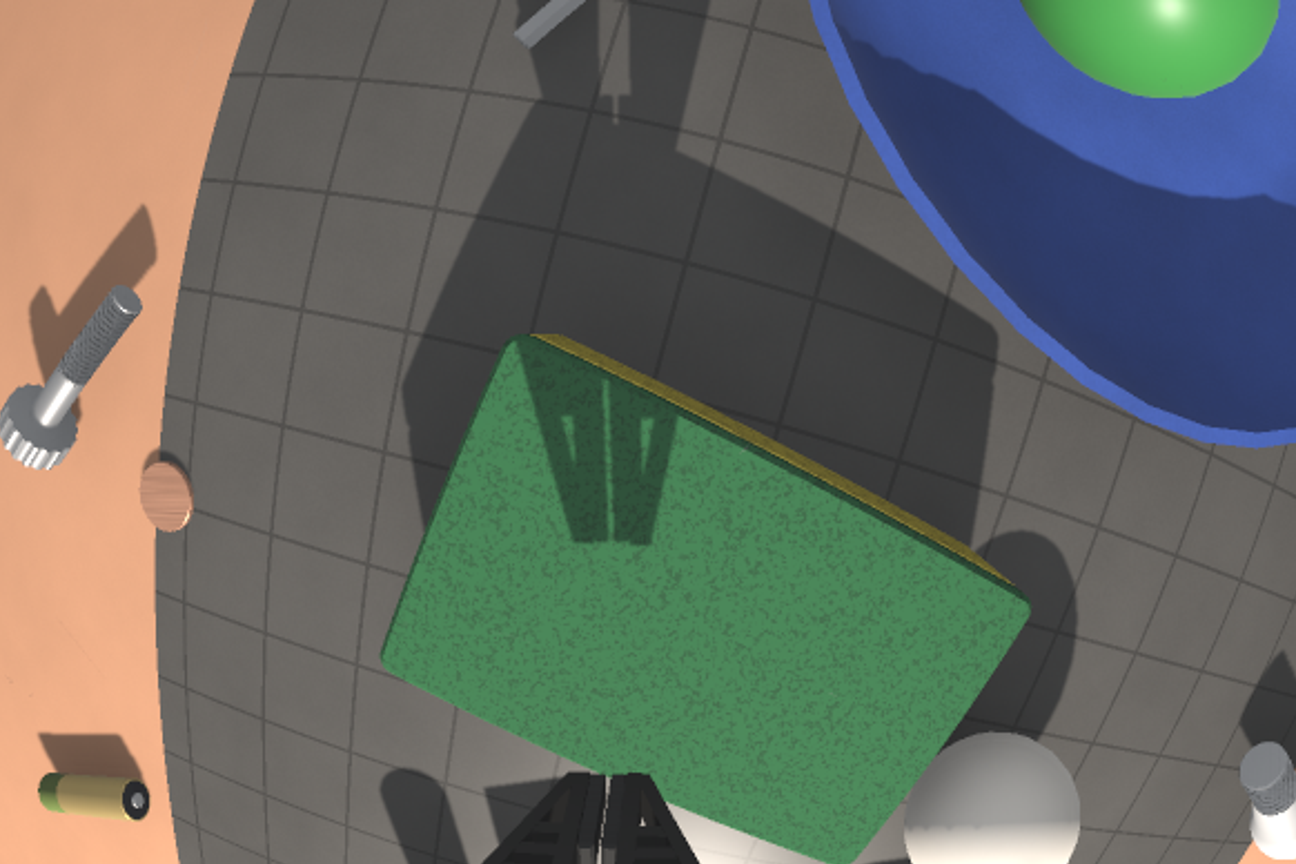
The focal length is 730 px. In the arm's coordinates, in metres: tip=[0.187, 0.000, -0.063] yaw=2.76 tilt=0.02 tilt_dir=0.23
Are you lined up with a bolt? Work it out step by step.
Bolt: pixel (41, 417)
Spot straight below the gripper: (622, 712)
Offset right in the image ≈ -0.155 m
Offset up in the image ≈ 0.059 m
Image right, in the arm's axes = (cos(yaw), sin(yaw)) = (cos(2.76), sin(2.76)) = (-0.928, 0.372)
Image up, in the arm's axes = (-sin(yaw), cos(yaw)) = (-0.372, -0.928)
Move = offset right × image right + offset up × image up = -0.155 × (-0.928, 0.372) + 0.059 × (-0.372, -0.928) = (0.122, -0.112) m
Target = tip + move = (0.187, 0.000) + (0.122, -0.112) = (0.309, -0.112) m
Distance to move = √(0.122² + (-0.112)²) = 0.166 m
Lined up (within 0.02 m)? 0.166 ≥ 0.02, so no
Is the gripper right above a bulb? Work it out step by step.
Bulb: pixel (1281, 802)
Spot straight below the gripper: (622, 712)
Offset right in the image ≈ 0.189 m
Offset up in the image ≈ -0.049 m
Image right, in the arm's axes = (cos(yaw), sin(yaw)) = (cos(2.76), sin(2.76)) = (-0.928, 0.372)
Image up, in the arm's axes = (-sin(yaw), cos(yaw)) = (-0.372, -0.928)
Move = offset right × image right + offset up × image up = 0.189 × (-0.928, 0.372) + (-0.049) × (-0.372, -0.928) = (-0.157, 0.116) m
Target = tip + move = (0.187, 0.000) + (-0.157, 0.116) = (0.030, 0.116) m
Distance to move = √((-0.157)² + 0.116²) = 0.195 m
Lined up (within 0.02 m)? 0.195 ≥ 0.02, so no
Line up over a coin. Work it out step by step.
Coin: pixel (165, 495)
Spot straight below the gripper: (622, 712)
Offset right in the image ≈ -0.122 m
Offset up in the image ≈ 0.034 m
Image right, in the arm's axes = (cos(yaw), sin(yaw)) = (cos(2.76), sin(2.76)) = (-0.928, 0.372)
Image up, in the arm's axes = (-sin(yaw), cos(yaw)) = (-0.372, -0.928)
Move = offset right × image right + offset up × image up = -0.122 × (-0.928, 0.372) + 0.034 × (-0.372, -0.928) = (0.101, -0.077) m
Target = tip + move = (0.187, 0.000) + (0.101, -0.077) = (0.288, -0.077) m
Distance to move = √(0.101² + (-0.077)²) = 0.127 m
Lined up before moving (within 0.02 m)? 0.127 ≥ 0.02, so no
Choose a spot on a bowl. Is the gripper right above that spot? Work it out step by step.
Bowl: pixel (1143, 205)
Spot straight below the gripper: (622, 712)
Offset right in the image ≈ 0.114 m
Offset up in the image ≈ 0.104 m
Image right, in the arm's axes = (cos(yaw), sin(yaw)) = (cos(2.76), sin(2.76)) = (-0.928, 0.372)
Image up, in the arm's axes = (-sin(yaw), cos(yaw)) = (-0.372, -0.928)
Move = offset right × image right + offset up × image up = 0.114 × (-0.928, 0.372) + 0.104 × (-0.372, -0.928) = (-0.144, -0.054) m
Target = tip + move = (0.187, 0.000) + (-0.144, -0.054) = (0.043, -0.054) m
Distance to move = √((-0.144)² + (-0.054)²) = 0.154 m
Lined up (within 0.02 m)? 0.154 ≥ 0.02, so no
